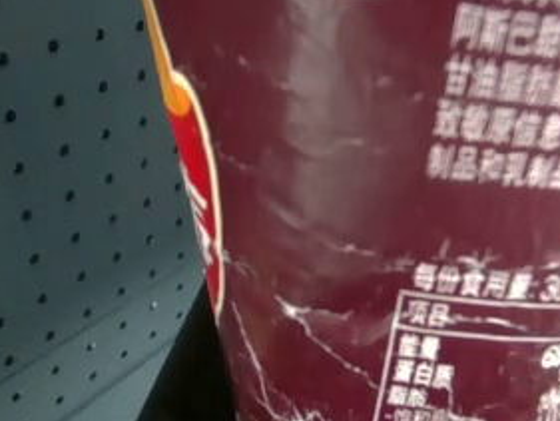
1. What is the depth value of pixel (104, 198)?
Pixel (104, 198) sits 13.6 inches from the camera.
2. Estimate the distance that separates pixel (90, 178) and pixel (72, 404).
The real-world distance between pixel (90, 178) and pixel (72, 404) is approximately 5.3 inches.
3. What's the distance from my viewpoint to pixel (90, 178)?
Along the camera's viewing axis, pixel (90, 178) is 13.1 inches out.
